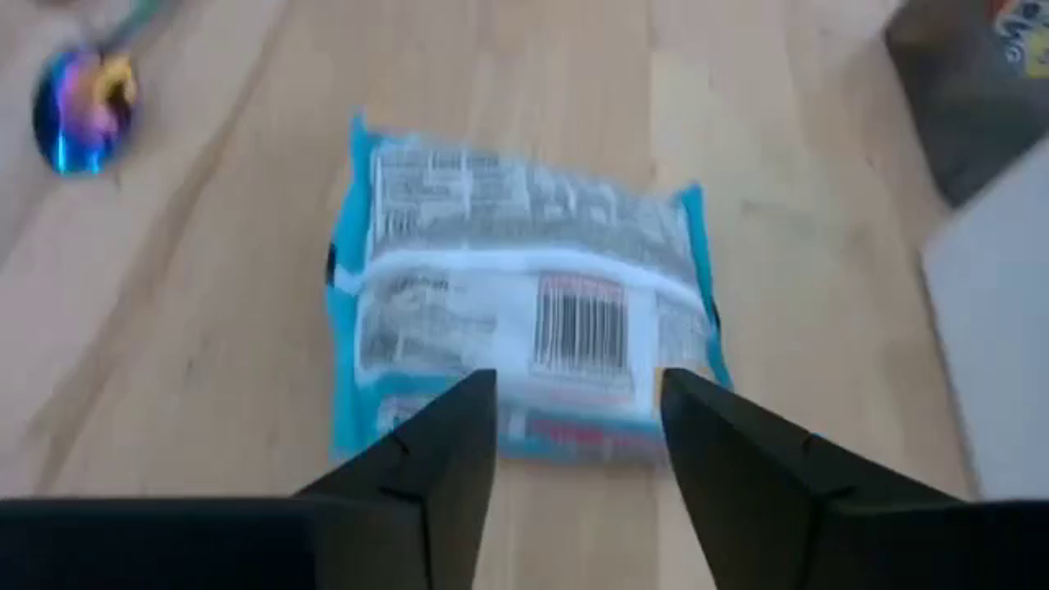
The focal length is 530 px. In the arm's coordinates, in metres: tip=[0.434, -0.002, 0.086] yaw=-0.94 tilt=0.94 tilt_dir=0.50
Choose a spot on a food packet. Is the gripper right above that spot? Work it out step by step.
Food packet: at (523, 295)
Going straight down, the gripper lands at: (515, 485)
Offset right in the picture ≈ -0.006 m
Offset up in the picture ≈ 0.041 m
Picture right, in the arm's axes = (cos(yaw), sin(yaw)) = (cos(-0.94), sin(-0.94)) = (0.590, -0.808)
Picture up, in the arm's axes = (-sin(yaw), cos(yaw)) = (0.808, 0.590)
Move = offset right × picture right + offset up × picture up = -0.006 × (0.590, -0.808) + 0.041 × (0.808, 0.590) = (0.030, 0.029) m
Goal = tip + move = (0.434, -0.002) + (0.030, 0.029) = (0.464, 0.027) m
Length of the move = √(0.030² + 0.029²) = 0.042 m
Lined up (within 0.02 m)? 0.042 ≥ 0.02, so no
